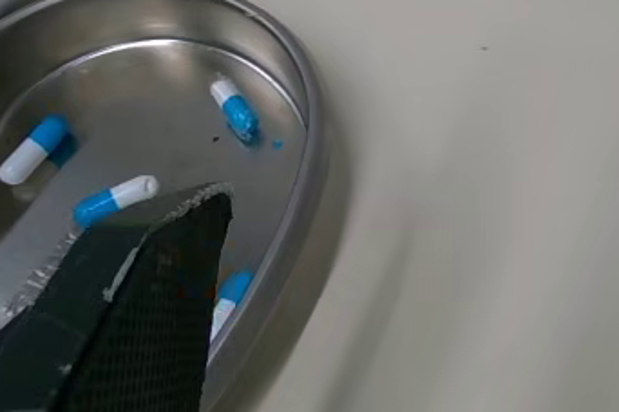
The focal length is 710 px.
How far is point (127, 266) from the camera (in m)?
0.069
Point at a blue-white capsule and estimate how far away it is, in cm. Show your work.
Pixel: (53, 127)
Edge pixels: (5, 181), (62, 118)
Apparent size = sqrt((62 - 5)^2 + (181 - 118)^2) = 85 px
Real size: about 2.3 cm
Depth = focal length * real size / apparent size = 710 * 2.3 / 85 = 19.2 cm
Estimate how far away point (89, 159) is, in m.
0.196
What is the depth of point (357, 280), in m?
0.169
